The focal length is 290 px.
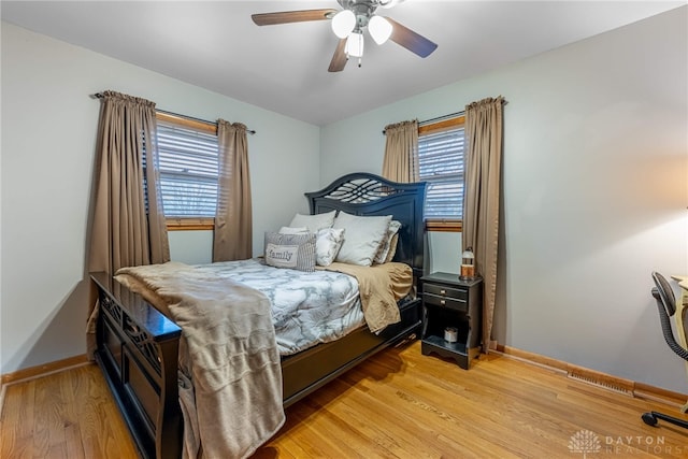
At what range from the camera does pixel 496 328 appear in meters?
2.50

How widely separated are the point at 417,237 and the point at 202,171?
2238 millimetres

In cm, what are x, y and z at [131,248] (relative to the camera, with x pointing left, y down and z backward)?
(175, 16, -235)

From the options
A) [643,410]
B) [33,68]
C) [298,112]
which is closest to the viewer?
[643,410]

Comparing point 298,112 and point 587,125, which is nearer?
point 587,125

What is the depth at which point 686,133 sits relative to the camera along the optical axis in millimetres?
1749

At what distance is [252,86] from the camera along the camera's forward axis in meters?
2.81

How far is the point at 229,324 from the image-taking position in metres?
1.21

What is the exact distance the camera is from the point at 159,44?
7.04 feet

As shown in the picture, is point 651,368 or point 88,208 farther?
point 88,208

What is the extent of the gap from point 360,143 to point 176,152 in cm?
199

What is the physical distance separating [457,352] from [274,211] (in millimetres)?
2456

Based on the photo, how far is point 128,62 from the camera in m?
2.41

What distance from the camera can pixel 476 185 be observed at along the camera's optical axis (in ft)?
8.14

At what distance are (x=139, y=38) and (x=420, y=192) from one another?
2.55 metres

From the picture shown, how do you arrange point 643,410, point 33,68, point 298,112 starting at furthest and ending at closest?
point 298,112 > point 33,68 > point 643,410

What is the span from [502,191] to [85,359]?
12.0 feet

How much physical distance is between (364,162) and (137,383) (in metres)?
2.86

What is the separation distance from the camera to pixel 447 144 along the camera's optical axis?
9.16 ft

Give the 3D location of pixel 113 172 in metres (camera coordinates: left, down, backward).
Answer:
(1.82, -0.45, -2.26)

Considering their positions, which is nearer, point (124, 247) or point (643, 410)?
point (643, 410)

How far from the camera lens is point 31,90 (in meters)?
2.04

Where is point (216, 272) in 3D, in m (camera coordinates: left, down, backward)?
(1.01, 0.34, -2.28)
